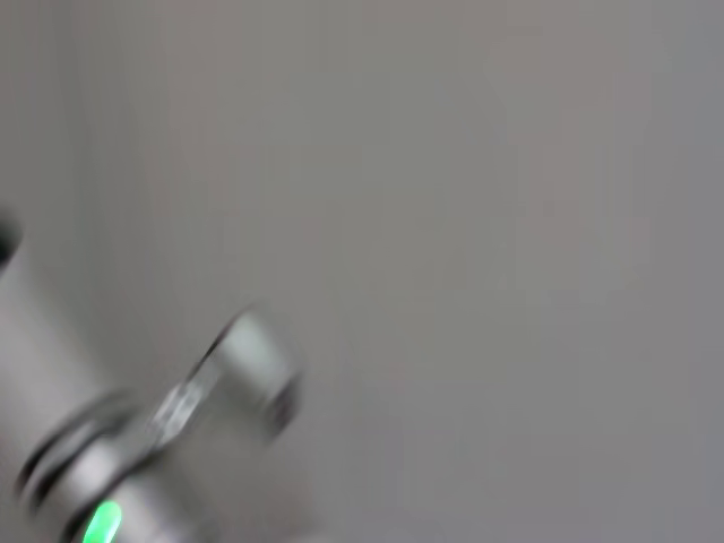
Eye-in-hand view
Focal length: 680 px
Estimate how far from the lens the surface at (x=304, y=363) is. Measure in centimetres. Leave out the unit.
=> 68.2
